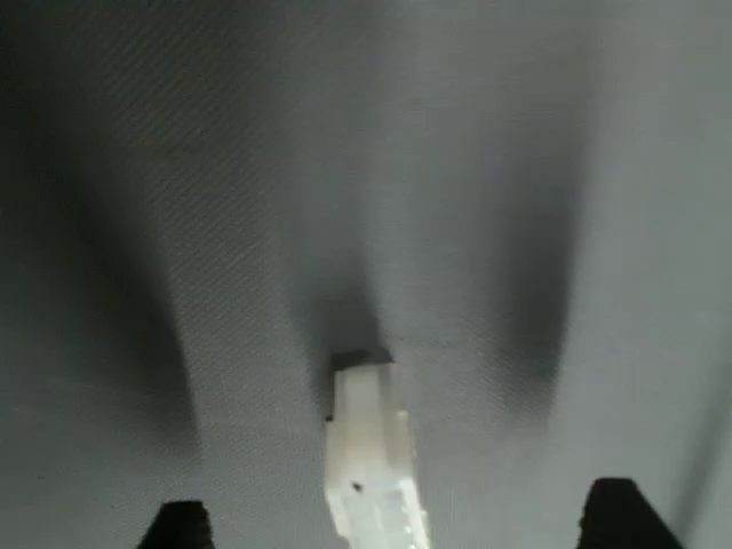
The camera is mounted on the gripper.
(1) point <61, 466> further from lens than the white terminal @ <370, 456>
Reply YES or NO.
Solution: YES
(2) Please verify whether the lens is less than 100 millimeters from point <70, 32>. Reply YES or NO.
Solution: YES
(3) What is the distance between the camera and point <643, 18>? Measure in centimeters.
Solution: 8.7 centimeters
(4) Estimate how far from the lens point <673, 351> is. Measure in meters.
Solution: 0.115 meters
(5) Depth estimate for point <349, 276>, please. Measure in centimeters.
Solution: 10.4 centimeters
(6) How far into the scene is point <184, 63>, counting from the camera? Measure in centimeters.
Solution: 8.6 centimeters
